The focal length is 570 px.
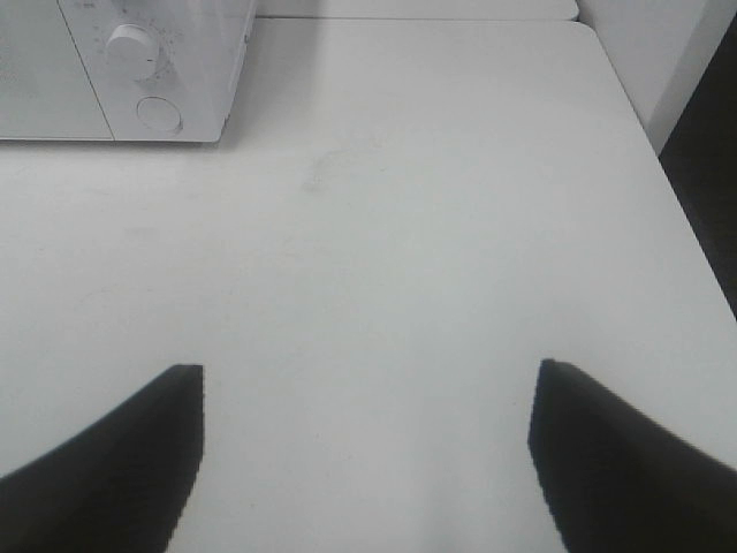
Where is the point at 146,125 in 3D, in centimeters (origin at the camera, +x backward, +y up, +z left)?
(-49.6, 11.1, 19.0)

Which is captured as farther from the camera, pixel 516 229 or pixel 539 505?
pixel 516 229

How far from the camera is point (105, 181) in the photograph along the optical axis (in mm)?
500

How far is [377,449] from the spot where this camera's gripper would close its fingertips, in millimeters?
245

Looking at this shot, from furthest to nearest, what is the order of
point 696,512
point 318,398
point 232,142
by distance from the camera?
1. point 232,142
2. point 318,398
3. point 696,512

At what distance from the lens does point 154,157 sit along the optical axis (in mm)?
522

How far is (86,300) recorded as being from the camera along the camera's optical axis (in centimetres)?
42.0

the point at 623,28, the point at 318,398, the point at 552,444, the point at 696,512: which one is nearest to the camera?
the point at 696,512

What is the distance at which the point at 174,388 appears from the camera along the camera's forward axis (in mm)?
102

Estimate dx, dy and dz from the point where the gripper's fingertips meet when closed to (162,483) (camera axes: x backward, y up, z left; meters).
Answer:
(0.023, -0.007, 0.035)

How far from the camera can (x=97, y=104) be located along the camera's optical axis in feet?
1.576

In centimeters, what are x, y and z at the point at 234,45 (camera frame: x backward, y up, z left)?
(-55.1, 19.9, 12.8)

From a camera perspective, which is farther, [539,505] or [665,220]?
[665,220]

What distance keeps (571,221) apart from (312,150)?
236mm

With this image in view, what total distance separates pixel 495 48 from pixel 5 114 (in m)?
0.488

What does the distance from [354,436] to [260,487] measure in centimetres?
6.2

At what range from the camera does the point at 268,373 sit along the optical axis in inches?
15.06

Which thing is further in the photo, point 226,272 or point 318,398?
point 226,272

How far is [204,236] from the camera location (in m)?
0.460

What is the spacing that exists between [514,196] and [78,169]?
38.0 cm

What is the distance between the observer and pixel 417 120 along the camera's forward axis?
56.2 centimetres

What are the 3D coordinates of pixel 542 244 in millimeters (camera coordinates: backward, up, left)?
(-459, 8, -139)

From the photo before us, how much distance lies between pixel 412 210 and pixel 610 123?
232mm

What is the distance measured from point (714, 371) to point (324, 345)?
26.2 centimetres

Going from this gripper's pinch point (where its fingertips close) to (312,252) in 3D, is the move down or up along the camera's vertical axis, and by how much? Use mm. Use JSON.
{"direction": "up", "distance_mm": 32}

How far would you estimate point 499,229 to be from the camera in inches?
18.43

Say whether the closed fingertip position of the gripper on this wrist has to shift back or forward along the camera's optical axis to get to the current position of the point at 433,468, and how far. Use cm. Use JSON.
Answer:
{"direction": "forward", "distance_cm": 22.2}
